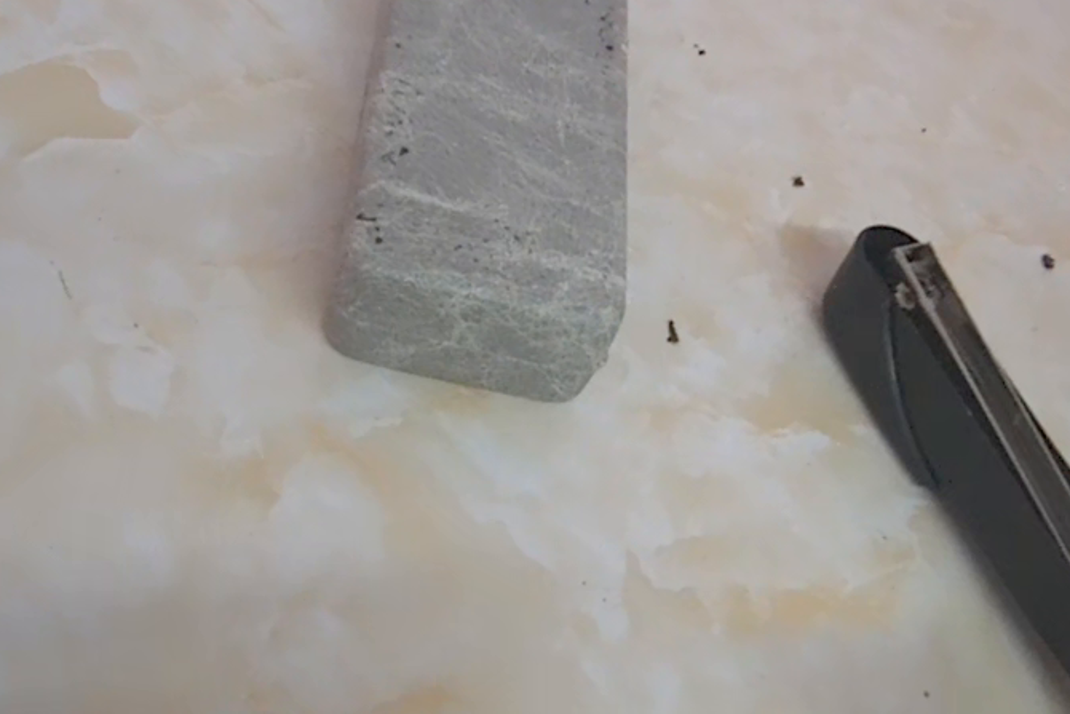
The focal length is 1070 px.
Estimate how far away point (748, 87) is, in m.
0.358
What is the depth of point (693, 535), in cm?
25.9
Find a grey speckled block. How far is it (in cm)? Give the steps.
Pixel: (483, 264)
Edge pixels: (364, 99), (625, 144)
Apparent span = sqrt((625 - 364)^2 + (144 - 99)^2) = 265 px
Actual span: about 6.5 cm
Distance from the camera = focal length * actual span / apparent span = 1070 * 6.5 / 265 = 26.2 cm
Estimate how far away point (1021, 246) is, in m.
0.355
